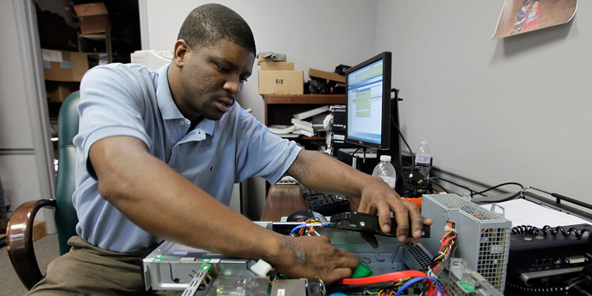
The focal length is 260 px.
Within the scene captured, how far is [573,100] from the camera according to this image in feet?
2.34

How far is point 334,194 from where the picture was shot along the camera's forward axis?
98cm

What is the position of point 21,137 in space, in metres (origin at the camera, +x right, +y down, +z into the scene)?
(-2.36, -0.09, 2.21)

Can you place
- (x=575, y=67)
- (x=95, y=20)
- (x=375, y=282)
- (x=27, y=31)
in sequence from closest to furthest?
(x=375, y=282), (x=575, y=67), (x=27, y=31), (x=95, y=20)

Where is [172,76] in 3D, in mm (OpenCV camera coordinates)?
(-408, -237, 848)

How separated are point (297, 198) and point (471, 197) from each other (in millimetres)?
693

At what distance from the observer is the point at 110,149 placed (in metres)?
0.47

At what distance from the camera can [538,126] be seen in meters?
0.80

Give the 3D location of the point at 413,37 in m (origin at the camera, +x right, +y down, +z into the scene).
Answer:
(0.72, -0.67, 1.56)

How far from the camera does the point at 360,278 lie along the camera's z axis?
421 millimetres

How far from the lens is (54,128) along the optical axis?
2.63 m

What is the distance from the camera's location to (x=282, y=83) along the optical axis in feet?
6.38

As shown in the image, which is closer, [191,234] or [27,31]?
[191,234]

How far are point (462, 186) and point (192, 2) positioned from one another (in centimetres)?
243

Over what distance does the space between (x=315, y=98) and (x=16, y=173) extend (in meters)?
2.67

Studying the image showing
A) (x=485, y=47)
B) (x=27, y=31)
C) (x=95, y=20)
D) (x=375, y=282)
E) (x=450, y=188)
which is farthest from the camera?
(x=95, y=20)

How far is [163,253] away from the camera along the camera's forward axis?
0.44m

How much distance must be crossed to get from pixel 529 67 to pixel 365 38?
65.6 inches

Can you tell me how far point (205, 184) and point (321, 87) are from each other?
1333mm

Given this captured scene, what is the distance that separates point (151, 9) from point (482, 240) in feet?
9.00

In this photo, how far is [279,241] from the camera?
428mm

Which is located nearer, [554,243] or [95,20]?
[554,243]
